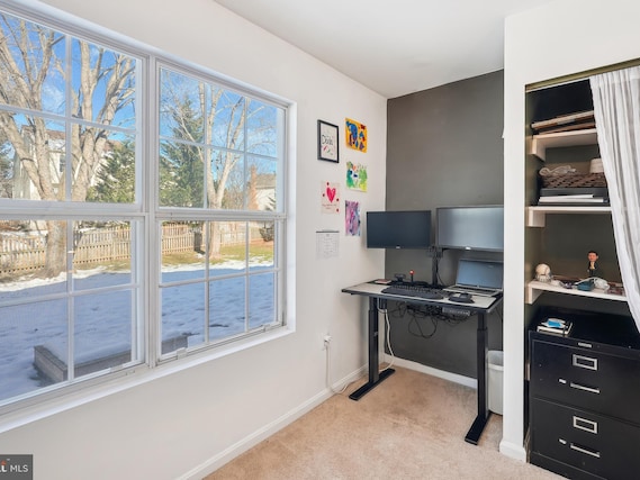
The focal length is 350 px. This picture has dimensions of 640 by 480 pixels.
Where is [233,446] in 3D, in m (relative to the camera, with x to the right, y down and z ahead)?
(-0.52, 1.24, 2.08)

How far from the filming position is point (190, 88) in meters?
1.97

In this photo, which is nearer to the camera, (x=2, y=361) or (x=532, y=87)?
(x=2, y=361)

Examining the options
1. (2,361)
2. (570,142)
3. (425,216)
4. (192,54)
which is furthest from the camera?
(425,216)

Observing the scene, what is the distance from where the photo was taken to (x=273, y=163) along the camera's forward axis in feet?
8.05

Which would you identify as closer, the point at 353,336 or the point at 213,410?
the point at 213,410

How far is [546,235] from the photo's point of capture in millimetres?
2533

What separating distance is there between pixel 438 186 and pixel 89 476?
3.08m

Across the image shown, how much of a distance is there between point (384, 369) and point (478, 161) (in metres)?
2.08

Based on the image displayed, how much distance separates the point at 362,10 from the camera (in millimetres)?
2051

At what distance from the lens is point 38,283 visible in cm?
146

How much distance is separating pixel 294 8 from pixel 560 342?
2.44 meters

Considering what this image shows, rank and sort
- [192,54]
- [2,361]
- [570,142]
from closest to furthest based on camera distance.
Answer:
[2,361] < [192,54] < [570,142]

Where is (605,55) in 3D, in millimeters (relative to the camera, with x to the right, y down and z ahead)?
(1489, -962, 1833)

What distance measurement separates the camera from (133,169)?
175 cm

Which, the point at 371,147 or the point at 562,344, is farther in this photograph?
the point at 371,147

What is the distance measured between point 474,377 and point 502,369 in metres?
0.52

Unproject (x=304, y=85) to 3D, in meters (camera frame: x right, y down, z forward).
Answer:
(-0.12, -1.13, 2.54)

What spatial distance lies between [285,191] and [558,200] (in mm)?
1718

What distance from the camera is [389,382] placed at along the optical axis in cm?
308

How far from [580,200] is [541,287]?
0.54 m

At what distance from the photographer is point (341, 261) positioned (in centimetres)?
296

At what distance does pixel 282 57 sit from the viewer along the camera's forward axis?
2368 mm
